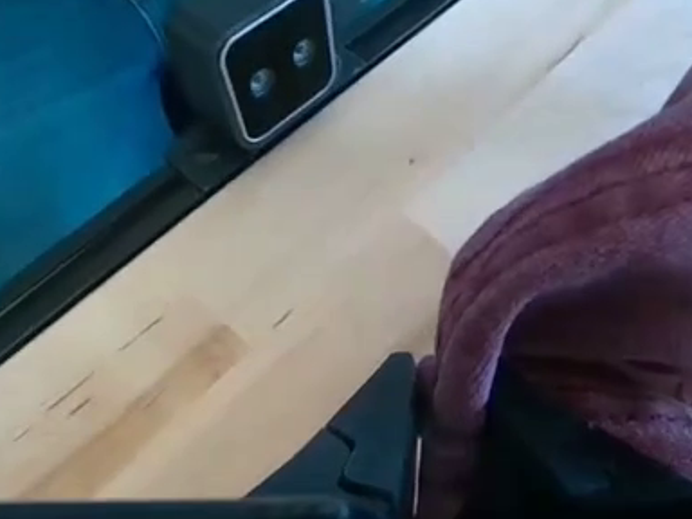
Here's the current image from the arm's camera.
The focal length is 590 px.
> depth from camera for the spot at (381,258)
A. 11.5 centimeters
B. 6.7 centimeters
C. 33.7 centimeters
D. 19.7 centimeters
D
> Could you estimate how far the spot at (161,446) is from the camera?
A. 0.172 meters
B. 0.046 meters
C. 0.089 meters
A
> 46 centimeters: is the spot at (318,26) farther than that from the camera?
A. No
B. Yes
A
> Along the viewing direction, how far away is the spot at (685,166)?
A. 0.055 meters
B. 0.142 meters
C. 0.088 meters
C
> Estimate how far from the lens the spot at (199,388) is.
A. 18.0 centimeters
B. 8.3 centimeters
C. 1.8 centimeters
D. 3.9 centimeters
A
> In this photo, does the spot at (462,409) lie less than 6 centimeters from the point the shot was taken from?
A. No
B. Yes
A
